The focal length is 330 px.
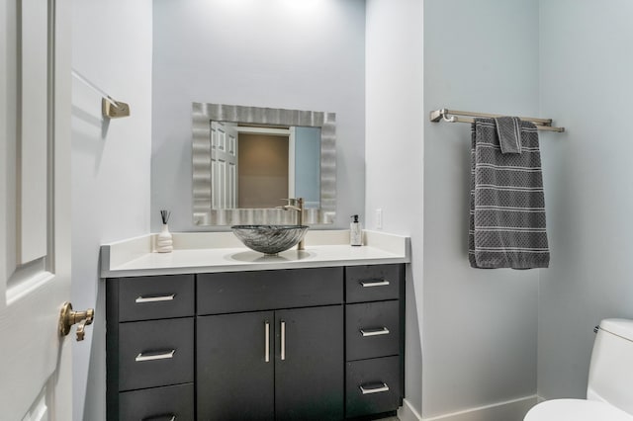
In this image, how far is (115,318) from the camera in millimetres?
1330

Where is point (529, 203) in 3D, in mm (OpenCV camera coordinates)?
(1018, -35, 1552)

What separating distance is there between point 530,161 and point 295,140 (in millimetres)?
1314

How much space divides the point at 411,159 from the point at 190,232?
1344 millimetres

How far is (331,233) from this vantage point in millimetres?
2141

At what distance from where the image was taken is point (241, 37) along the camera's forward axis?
2.04m

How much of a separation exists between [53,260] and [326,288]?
113 cm

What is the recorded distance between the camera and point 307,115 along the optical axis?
6.94ft

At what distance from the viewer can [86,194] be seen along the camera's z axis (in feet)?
3.88

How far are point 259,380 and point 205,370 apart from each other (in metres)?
0.25

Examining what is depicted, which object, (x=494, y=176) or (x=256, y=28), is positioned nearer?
(x=494, y=176)

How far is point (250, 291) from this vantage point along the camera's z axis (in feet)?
4.83

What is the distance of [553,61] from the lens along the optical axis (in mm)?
1642

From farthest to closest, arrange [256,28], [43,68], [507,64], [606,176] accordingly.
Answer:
[256,28] > [507,64] > [606,176] > [43,68]

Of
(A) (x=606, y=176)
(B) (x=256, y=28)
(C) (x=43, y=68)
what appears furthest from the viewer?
(B) (x=256, y=28)

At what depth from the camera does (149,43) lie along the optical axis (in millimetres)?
1880

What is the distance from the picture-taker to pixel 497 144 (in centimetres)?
151

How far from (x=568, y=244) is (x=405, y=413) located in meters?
1.17

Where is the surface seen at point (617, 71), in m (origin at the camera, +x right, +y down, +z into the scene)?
(1.25, -0.58, 1.35)

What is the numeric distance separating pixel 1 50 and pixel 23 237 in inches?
10.4

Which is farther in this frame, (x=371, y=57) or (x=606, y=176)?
(x=371, y=57)

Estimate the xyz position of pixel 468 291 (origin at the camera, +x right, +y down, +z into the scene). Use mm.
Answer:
(754, 400, 1613)
